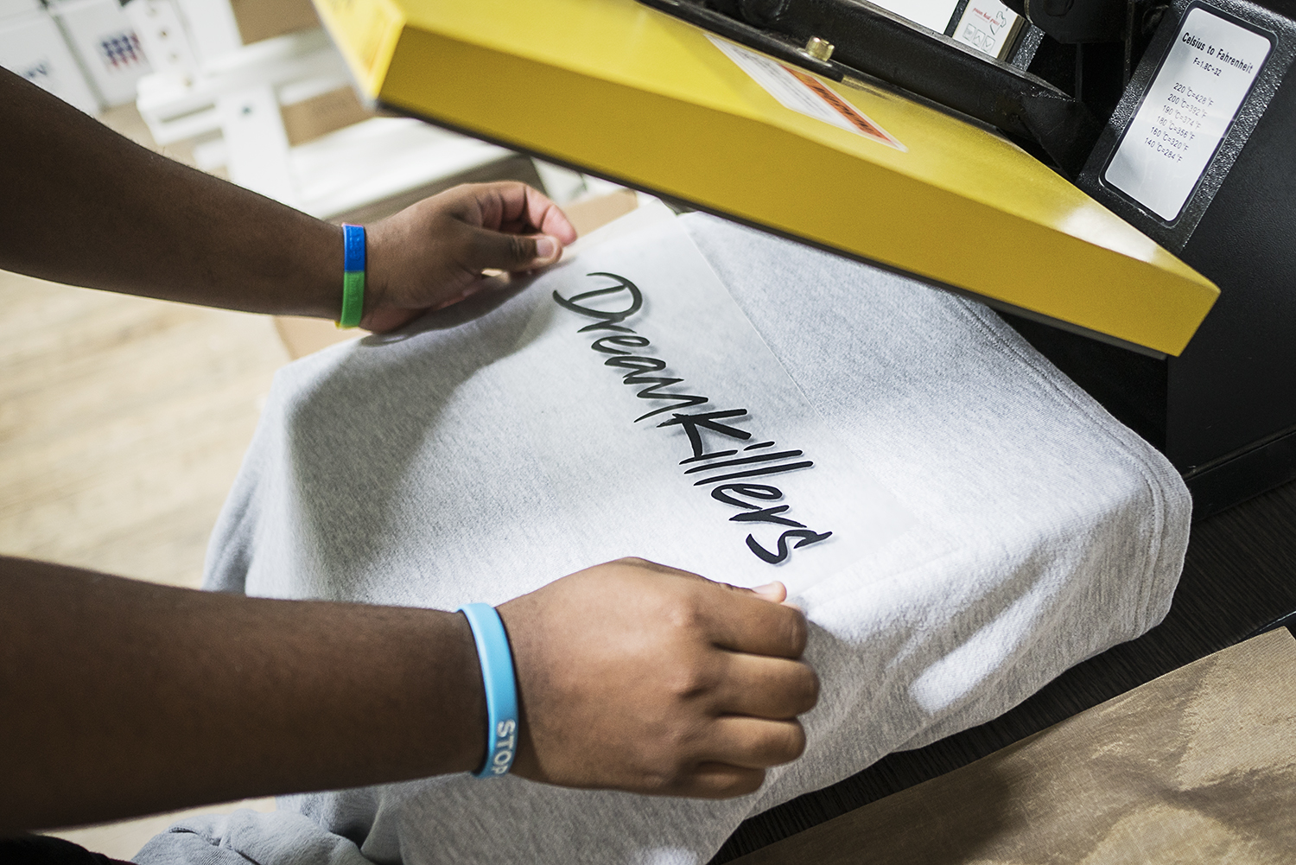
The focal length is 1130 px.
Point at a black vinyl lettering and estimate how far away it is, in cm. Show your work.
Pixel: (696, 422)
Edges: (585, 292), (803, 546)
Size in the image = sqrt((803 - 585)^2 + (546 - 292)^2) = 335 px
Real size: about 17.2 cm
Depth = focal length * real size / size in the image = 1130 * 17.2 / 335 = 58.0 cm
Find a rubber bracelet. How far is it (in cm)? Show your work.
Pixel: (495, 689)
Edges: (486, 605), (505, 774)
Size in the image = sqrt((505 - 486)^2 + (774 - 605)^2) = 170 px
Real size: about 6.7 cm
Depth = focal length * real size / size in the image = 1130 * 6.7 / 170 = 44.5 cm
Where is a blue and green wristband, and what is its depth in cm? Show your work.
Pixel: (352, 276)
Edges: (350, 327), (354, 225)
Size in the image = sqrt((354 - 350)^2 + (327 - 225)^2) = 102 px
Real size: about 5.8 cm
Depth = focal length * real size / size in the image = 1130 * 5.8 / 102 = 64.3 cm
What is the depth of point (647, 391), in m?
0.601
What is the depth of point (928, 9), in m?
0.607
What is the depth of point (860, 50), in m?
0.568
